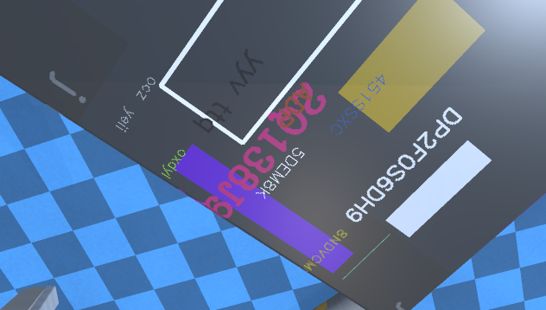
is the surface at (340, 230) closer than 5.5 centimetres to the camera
no

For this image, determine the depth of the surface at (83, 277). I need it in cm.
12.1

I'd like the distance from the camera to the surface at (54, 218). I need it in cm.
11.3

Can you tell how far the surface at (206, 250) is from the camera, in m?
0.118

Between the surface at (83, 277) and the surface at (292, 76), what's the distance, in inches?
3.6

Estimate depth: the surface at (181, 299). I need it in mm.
124

